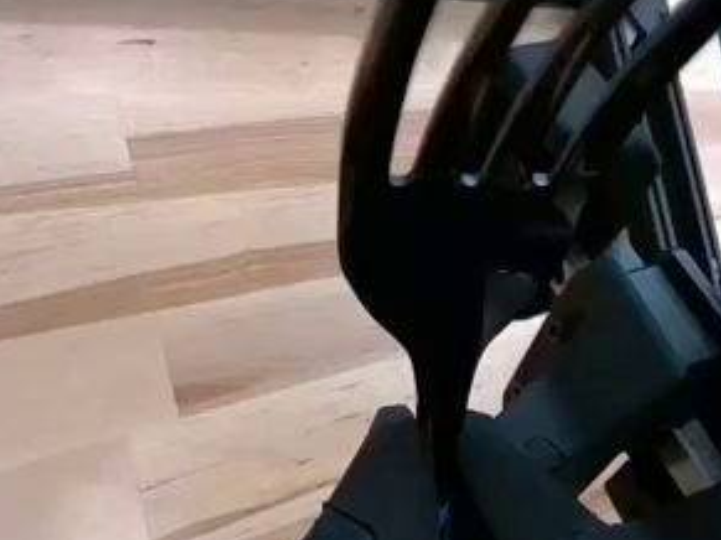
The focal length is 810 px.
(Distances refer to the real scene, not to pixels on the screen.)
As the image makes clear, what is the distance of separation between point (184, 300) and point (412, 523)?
266 mm

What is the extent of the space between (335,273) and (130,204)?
3.95 inches

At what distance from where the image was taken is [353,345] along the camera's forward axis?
0.373m

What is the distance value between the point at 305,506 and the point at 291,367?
60 mm

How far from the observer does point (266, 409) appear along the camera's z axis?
0.339m

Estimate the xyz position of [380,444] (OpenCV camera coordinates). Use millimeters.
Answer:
(2, 20, 92)

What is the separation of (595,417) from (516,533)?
0.072 m

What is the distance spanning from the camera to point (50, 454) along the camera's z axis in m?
0.284

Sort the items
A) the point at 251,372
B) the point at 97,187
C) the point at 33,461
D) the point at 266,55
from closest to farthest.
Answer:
the point at 33,461 < the point at 97,187 < the point at 251,372 < the point at 266,55

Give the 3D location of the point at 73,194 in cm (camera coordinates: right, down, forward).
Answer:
(-10.8, -2.8, 30.7)

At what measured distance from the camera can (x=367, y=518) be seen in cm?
7.3

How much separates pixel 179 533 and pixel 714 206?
44.7cm

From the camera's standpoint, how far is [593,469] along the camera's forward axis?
0.451 feet

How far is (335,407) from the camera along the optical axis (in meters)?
0.361

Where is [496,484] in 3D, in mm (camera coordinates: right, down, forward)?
(14, 22, 81)

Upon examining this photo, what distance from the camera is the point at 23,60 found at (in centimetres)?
30.6

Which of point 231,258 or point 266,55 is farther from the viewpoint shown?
point 266,55

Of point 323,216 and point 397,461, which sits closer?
point 397,461

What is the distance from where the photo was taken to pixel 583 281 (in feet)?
0.478

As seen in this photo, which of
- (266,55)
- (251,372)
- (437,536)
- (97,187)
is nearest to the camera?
(437,536)

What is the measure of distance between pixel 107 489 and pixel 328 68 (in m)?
0.219

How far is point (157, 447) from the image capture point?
30.8cm

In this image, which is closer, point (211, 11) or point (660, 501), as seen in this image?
point (660, 501)
